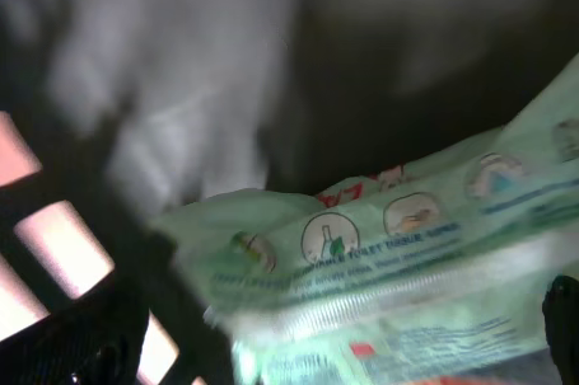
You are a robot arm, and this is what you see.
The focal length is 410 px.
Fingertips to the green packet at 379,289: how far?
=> 1.1 cm in a straight line.
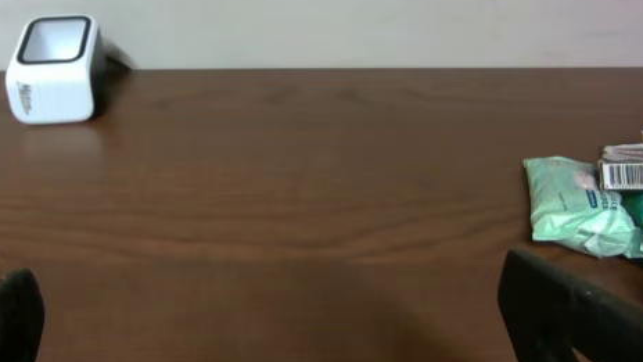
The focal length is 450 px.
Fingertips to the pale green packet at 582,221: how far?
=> 31.7 cm in a straight line.
